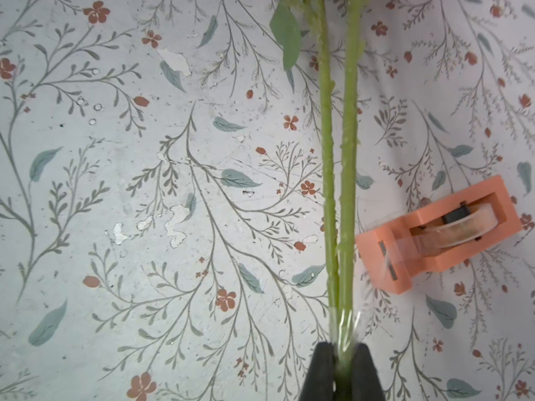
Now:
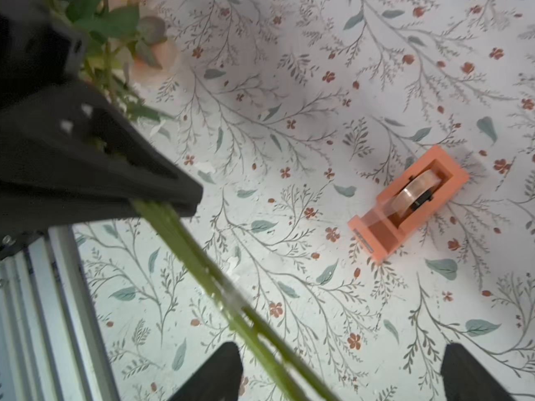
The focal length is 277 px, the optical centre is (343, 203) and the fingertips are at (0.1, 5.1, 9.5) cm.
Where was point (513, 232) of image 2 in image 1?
[518, 296]
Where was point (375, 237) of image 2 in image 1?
[403, 259]
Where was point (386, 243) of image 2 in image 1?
[410, 269]
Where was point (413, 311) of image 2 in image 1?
[398, 352]
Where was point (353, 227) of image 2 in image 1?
[380, 237]
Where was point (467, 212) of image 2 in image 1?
[483, 258]
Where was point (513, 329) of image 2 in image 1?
[491, 399]
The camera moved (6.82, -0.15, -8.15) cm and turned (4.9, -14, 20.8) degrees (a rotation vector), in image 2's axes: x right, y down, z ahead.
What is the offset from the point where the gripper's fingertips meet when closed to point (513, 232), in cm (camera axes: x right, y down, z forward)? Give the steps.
Match in image 1: (518, 296)
Lens distortion: small
Corrected for the turn = (518, 296) rotated by (-4.9, 14, -20.8) degrees = (674, 247)
Parallax in x = 674 - 513 = 161 px
Pixels from centre = 674 - 343 = 331 px
Depth = (focal length · move right - pixels from centre · move ahead) / parallax = (277 · 6.82 - 331 · (-8.15)) / 161 = (1889.14 - (-2697.65)) / 161 = 4586.79 / 161 = 28.5 cm
Right of the camera ≈ 17.6 cm
Down from the camera ≈ 2.8 cm
Offset = (right, down, depth) - fingertips = (17.6, 2.8, 28.5) - (0.1, 5.1, 9.5) = (17.5, -2.3, 19.0) cm
Would closing now pinch that exact spot? no
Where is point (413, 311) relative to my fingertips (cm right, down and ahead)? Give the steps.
Match in image 1: (398, 352)
Lens distortion: small
Corrected for the turn = (398, 352) rotated by (-4.9, 14, -20.8) degrees = (542, 355)
Parallax in x = 542 - 413 = 129 px
Pixels from centre = 542 - 343 = 199 px
Depth = (focal length · move right - pixels from centre · move ahead) / parallax = (277 · 6.82 - 199 · (-8.15)) / 129 = (1889.14 - (-1621.85)) / 129 = 3510.99 / 129 = 27.2 cm
Right of the camera ≈ 7.0 cm
Down from the camera ≈ 9.9 cm
Offset = (right, down, depth) - fingertips = (7.0, 9.9, 27.2) - (0.1, 5.1, 9.5) = (6.9, 4.8, 17.7) cm
Would closing now pinch that exact spot? no
